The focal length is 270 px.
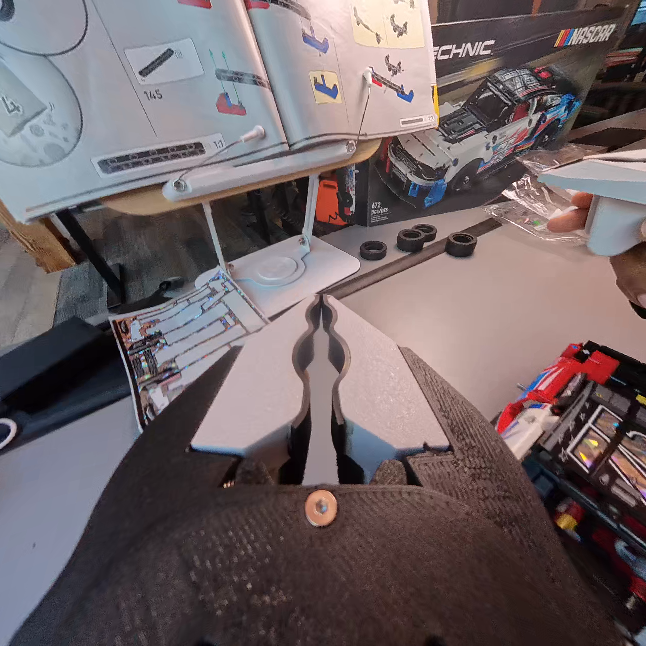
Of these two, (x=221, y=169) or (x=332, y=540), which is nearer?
(x=332, y=540)

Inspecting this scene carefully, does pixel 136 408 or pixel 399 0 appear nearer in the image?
pixel 136 408

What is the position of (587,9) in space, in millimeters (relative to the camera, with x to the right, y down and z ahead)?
(368, -435, 377)

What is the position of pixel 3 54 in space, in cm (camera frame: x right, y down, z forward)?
(-22.6, -19.0, 19.2)

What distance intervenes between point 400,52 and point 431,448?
1.518ft

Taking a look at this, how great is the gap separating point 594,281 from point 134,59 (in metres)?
0.550

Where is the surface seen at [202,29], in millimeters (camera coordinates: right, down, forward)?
(-101, -245, 226)

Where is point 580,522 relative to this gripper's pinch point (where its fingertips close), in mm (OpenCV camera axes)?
(153, 133, 8)

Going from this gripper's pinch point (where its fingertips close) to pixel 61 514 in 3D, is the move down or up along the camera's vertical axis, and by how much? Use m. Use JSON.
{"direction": "down", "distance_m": 0.159}

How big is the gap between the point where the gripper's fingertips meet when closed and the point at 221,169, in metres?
0.194

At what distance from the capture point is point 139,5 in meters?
0.211

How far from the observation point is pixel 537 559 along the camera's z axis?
0.047 meters

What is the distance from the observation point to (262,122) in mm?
260

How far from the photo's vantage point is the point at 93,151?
0.221 meters

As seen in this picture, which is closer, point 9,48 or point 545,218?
point 9,48

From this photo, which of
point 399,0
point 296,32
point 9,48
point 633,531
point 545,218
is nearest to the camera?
point 633,531

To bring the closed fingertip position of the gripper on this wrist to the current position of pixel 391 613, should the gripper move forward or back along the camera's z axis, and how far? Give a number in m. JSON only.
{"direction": "back", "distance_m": 0.114}

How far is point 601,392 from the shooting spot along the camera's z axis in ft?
0.585

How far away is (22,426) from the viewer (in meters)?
0.263

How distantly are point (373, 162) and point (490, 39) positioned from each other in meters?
0.206

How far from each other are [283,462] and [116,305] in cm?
185.9

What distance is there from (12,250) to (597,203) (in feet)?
11.332

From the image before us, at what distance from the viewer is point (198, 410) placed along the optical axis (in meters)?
0.073

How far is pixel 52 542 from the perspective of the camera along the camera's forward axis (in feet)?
0.630

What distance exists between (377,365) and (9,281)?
9.183 ft

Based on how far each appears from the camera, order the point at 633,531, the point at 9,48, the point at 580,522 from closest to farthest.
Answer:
1. the point at 633,531
2. the point at 580,522
3. the point at 9,48

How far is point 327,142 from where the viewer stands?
29.6 centimetres
